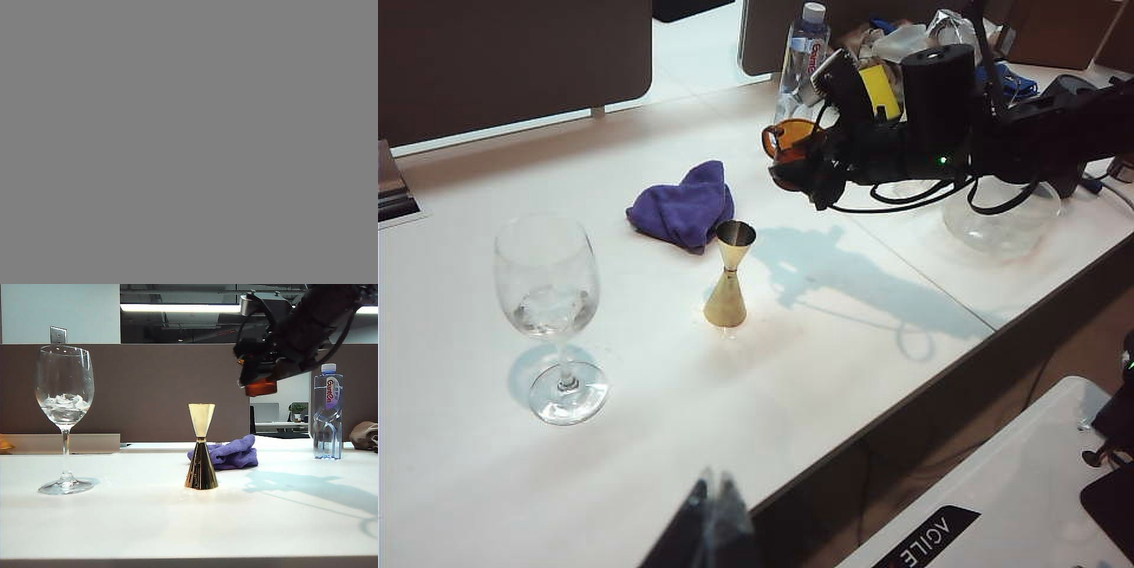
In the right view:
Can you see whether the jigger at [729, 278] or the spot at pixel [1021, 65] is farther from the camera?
spot at pixel [1021, 65]
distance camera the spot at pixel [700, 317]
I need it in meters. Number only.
0.644
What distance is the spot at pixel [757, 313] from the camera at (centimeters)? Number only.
66.4
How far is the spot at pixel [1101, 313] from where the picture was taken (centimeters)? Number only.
181.5
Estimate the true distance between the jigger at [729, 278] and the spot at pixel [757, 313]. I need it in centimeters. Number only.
7.4
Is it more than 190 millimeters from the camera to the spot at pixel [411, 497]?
yes
